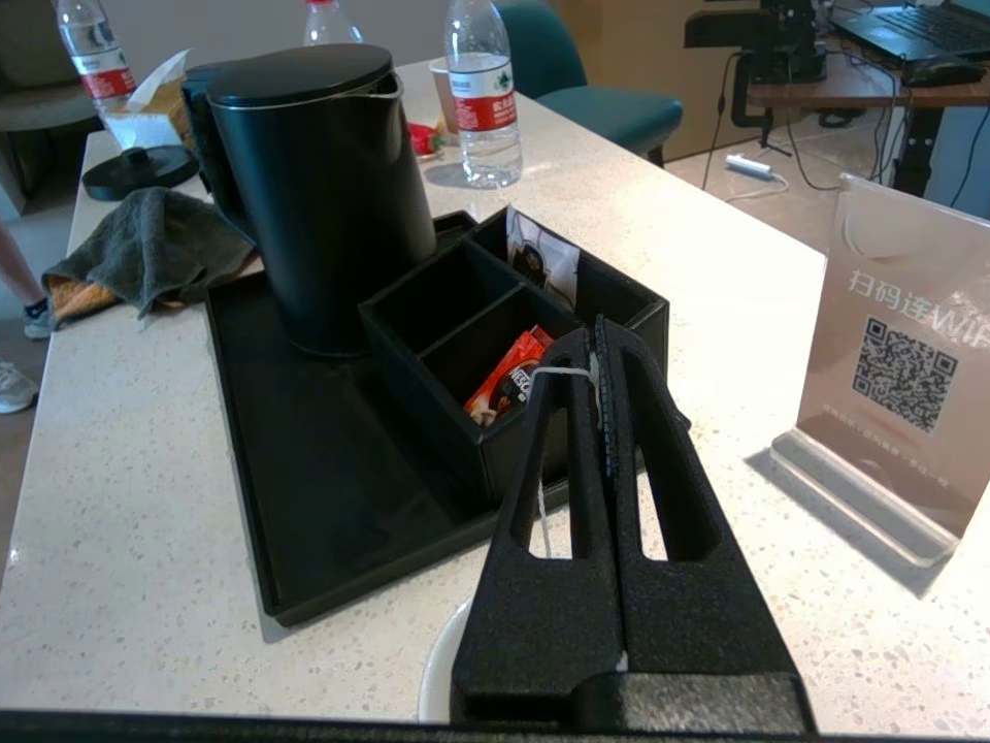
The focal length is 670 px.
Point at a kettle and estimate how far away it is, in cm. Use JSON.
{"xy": [296, 111], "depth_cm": 39.7}
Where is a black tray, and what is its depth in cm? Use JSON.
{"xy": [360, 509], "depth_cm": 37.6}
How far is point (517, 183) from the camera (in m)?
0.726
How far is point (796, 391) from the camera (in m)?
0.418
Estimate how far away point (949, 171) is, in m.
1.519
